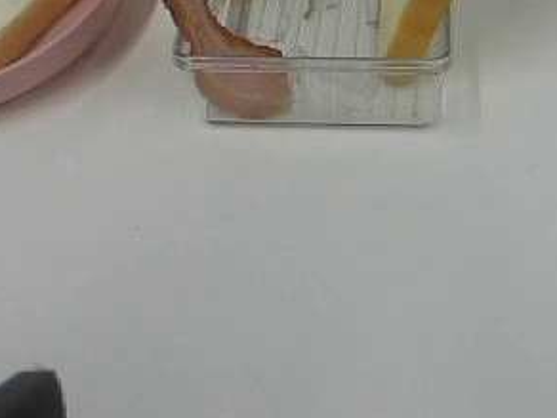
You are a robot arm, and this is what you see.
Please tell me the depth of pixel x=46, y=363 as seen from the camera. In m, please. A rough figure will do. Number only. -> 0.41
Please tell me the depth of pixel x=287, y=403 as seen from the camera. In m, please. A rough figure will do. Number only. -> 0.39
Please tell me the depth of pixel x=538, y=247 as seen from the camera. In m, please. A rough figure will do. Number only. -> 0.42
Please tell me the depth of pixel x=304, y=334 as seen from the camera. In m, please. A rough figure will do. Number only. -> 0.41
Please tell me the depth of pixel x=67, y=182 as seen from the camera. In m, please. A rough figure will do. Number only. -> 0.47
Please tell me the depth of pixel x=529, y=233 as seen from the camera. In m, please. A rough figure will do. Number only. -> 0.42
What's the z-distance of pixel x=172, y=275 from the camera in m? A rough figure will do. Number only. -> 0.43
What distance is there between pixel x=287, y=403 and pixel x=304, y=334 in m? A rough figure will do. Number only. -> 0.03
